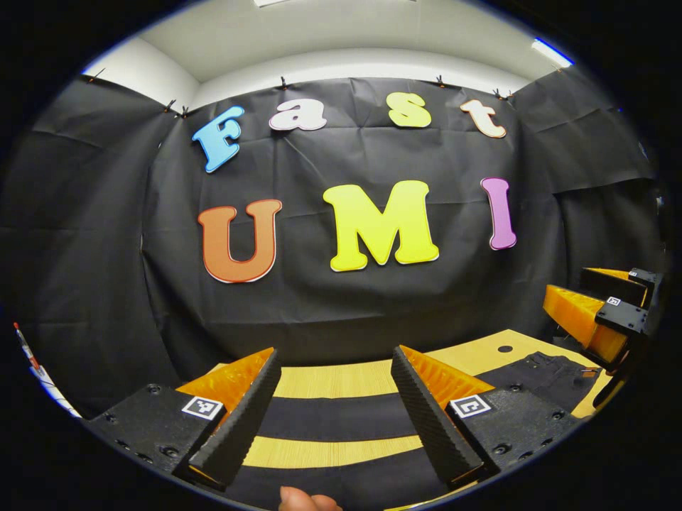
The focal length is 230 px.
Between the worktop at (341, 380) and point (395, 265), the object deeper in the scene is point (395, 265).
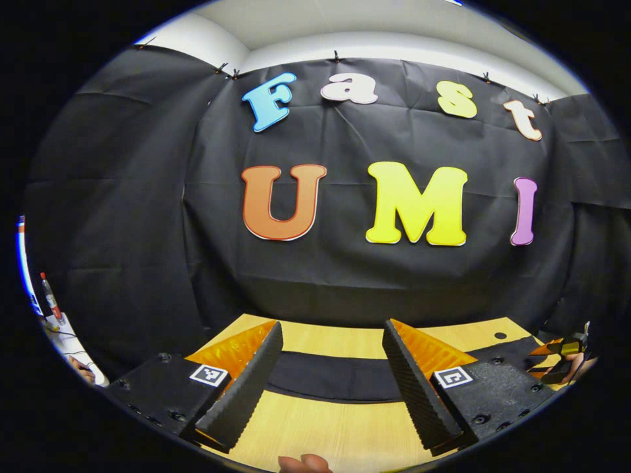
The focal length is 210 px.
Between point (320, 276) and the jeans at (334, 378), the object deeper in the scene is point (320, 276).
